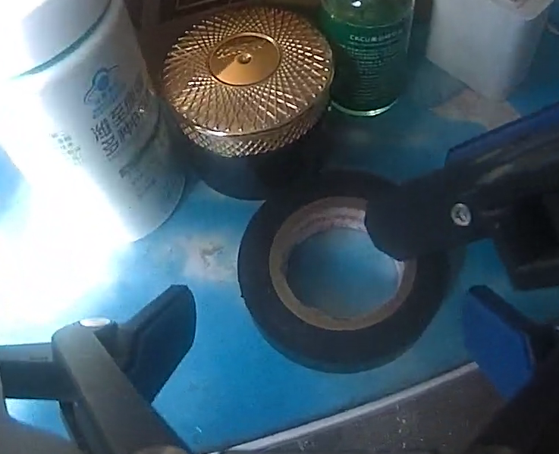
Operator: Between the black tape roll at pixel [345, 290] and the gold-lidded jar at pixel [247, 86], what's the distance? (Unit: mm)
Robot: 74 mm
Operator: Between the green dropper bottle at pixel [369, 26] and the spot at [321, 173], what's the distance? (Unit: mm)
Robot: 53 mm
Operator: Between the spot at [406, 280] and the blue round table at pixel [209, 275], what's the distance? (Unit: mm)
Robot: 68 mm
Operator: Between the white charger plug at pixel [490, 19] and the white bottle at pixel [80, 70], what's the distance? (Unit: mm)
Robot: 145 mm
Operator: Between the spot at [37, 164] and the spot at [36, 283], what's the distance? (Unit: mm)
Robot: 63 mm
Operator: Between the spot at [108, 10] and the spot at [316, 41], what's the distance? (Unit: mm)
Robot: 76 mm
